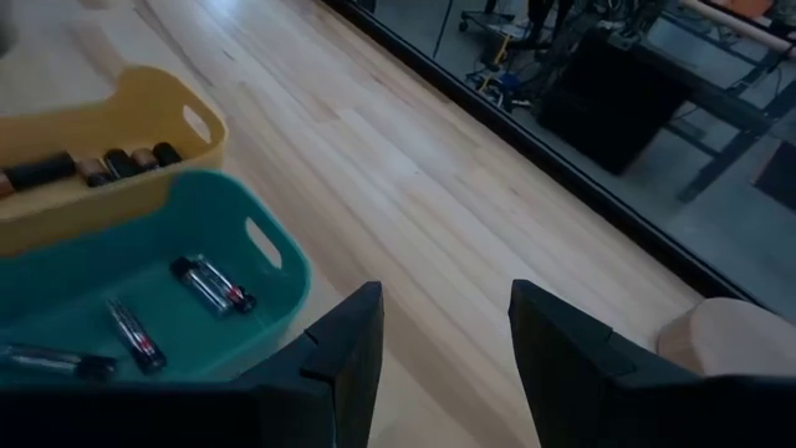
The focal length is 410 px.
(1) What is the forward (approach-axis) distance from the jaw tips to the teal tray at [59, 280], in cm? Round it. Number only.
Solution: 8
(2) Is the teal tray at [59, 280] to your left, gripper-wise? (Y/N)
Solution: Y.
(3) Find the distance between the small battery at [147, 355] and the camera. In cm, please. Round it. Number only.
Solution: 20
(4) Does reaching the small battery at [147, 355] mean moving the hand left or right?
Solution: left
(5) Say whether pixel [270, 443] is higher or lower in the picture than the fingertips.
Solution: Lower.
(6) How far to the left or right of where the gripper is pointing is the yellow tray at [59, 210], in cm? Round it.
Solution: left: 16
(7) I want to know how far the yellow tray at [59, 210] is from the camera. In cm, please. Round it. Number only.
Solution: 18
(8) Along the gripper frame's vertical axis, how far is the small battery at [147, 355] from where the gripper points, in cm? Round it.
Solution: down: 7
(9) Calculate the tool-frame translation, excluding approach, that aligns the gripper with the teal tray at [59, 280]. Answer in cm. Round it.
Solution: left: 17 / down: 4
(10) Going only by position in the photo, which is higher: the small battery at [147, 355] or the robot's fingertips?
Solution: The robot's fingertips.
